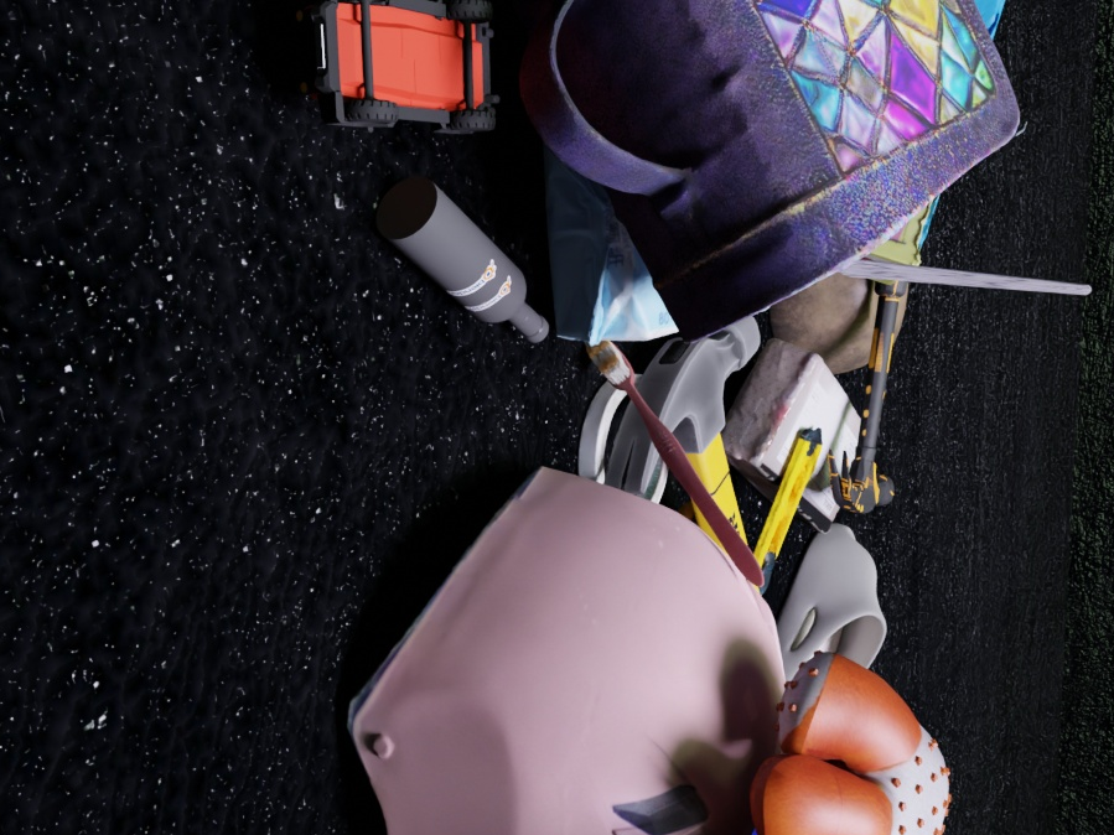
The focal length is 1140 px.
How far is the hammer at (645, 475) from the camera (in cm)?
72.5
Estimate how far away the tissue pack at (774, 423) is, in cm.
85.6
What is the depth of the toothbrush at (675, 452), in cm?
57.2
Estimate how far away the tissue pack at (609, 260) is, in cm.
61.7
